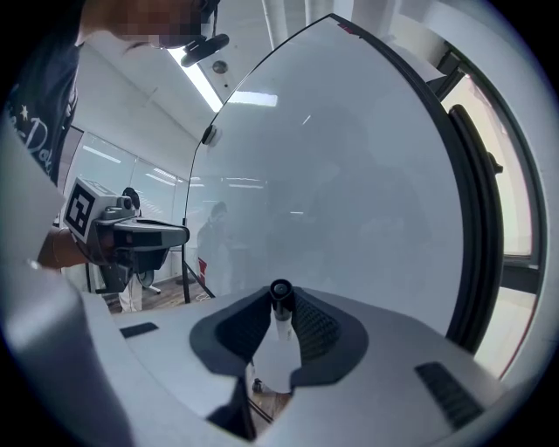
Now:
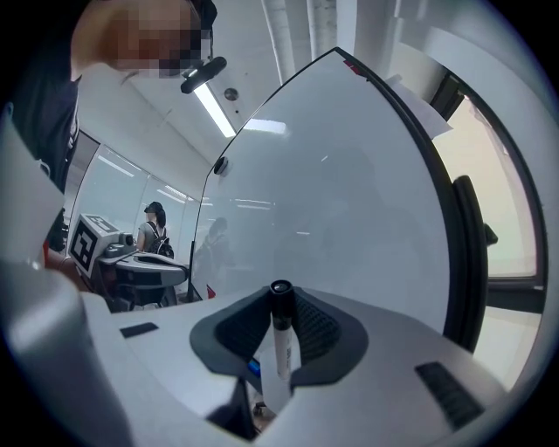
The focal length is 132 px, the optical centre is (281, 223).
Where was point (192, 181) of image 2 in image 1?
[181, 161]
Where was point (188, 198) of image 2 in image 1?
[178, 180]
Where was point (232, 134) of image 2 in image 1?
[220, 106]
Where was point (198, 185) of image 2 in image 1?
[187, 165]
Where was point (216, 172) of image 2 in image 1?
[204, 142]
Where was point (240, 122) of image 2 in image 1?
[228, 94]
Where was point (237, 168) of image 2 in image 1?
[226, 137]
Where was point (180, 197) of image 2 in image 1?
[170, 180]
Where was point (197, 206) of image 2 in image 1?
[186, 187]
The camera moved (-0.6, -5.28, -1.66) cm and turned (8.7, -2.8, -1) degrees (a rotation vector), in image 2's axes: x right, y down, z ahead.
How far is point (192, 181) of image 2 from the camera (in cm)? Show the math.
Match in image 1: (181, 161)
Lens distortion: too large to triangulate
Depth by eye ≈ 298.7 cm
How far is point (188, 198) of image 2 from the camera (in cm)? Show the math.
Match in image 1: (178, 180)
Lens distortion: too large to triangulate
Depth by eye ≈ 306.2 cm
